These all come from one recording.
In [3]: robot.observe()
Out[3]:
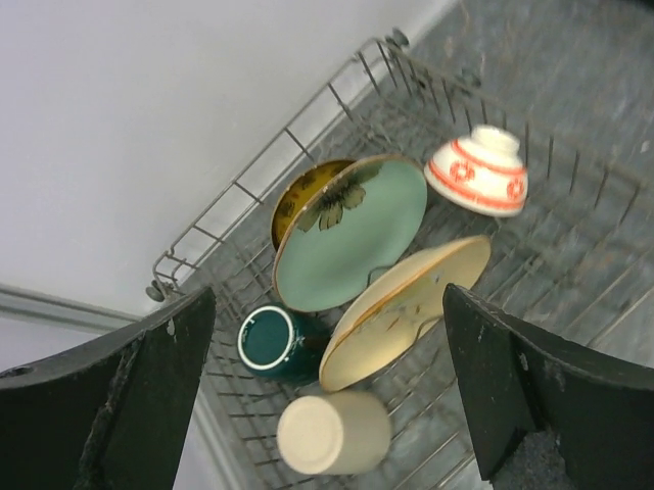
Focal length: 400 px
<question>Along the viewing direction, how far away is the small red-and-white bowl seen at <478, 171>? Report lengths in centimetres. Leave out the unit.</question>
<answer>39.3</answer>
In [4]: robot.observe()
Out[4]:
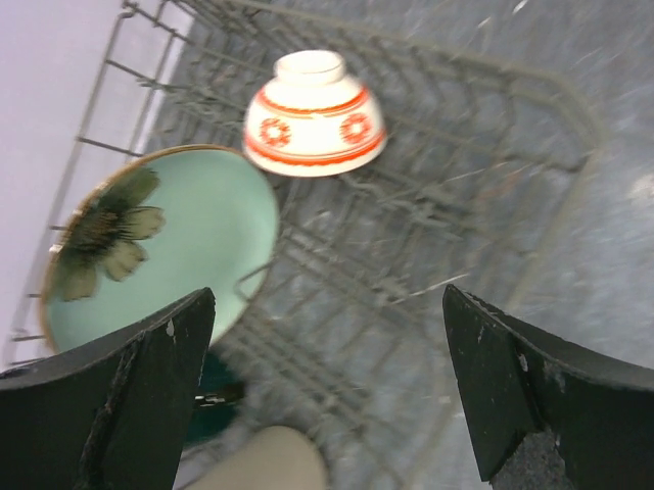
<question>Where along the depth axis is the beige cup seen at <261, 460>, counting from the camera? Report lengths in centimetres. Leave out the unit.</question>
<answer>31.4</answer>
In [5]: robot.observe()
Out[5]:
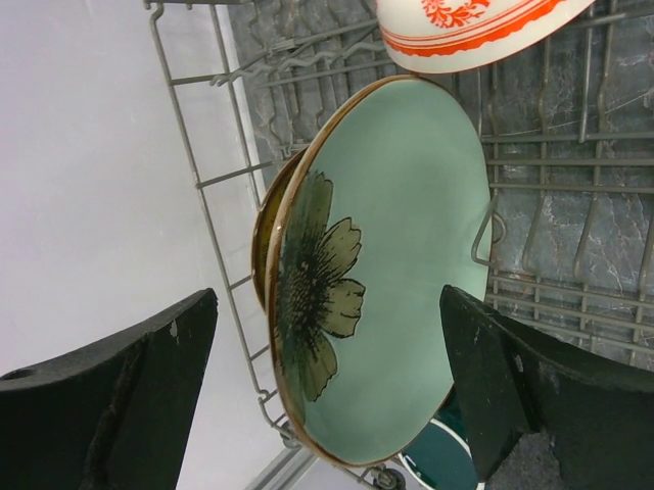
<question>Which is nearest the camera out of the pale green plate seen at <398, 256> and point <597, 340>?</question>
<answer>pale green plate seen at <398, 256></answer>
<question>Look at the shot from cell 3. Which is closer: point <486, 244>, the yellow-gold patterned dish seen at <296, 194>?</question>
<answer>point <486, 244></answer>
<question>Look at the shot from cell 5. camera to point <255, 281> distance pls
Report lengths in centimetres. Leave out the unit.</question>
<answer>24.2</answer>
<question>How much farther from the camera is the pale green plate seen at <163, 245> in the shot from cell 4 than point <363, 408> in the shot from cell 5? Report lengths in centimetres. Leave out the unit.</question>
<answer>9.7</answer>
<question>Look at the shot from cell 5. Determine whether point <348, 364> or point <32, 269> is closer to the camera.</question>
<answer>point <348, 364></answer>
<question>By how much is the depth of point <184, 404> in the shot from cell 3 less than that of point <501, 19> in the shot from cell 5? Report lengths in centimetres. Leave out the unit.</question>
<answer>2.8</answer>
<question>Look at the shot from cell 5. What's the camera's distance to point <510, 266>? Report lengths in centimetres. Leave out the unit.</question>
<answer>28.7</answer>
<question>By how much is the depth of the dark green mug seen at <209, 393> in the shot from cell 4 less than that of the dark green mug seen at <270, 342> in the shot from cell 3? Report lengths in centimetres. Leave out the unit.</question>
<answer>7.3</answer>
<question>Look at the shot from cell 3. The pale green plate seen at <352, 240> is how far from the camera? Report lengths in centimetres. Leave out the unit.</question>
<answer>43.9</answer>
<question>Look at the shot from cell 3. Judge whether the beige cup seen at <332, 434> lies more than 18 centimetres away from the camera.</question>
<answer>Yes</answer>
